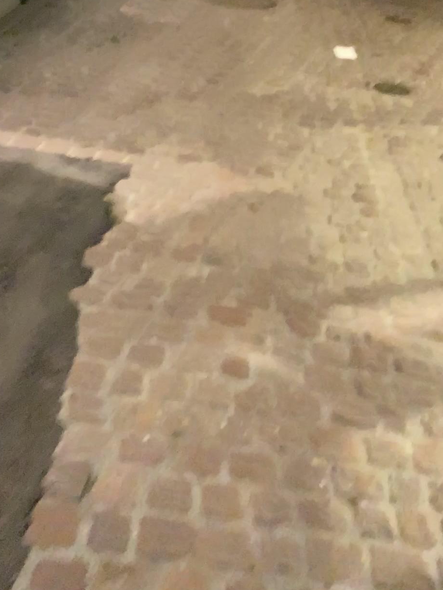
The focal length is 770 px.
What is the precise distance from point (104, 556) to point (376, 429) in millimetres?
739

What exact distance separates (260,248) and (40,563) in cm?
138

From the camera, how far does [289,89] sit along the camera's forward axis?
4.11 m

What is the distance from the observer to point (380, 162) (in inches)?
134

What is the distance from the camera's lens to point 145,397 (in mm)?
1838

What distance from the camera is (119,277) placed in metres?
2.26

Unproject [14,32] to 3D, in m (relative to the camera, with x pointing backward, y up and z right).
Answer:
(-4.28, 1.50, -1.18)

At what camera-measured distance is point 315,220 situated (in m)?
2.80

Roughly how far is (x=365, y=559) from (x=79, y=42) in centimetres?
353

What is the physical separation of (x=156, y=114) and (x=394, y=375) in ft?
6.26

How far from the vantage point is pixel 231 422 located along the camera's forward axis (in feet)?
5.95

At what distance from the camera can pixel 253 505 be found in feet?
5.28

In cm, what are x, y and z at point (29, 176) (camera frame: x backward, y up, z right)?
(-274, 43, -69)

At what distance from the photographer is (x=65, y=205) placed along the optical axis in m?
2.59

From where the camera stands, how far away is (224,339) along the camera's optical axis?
2.09 metres

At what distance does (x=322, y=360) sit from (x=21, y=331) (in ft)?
2.58

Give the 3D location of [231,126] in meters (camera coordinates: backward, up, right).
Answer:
(-3.52, 0.78, 0.05)
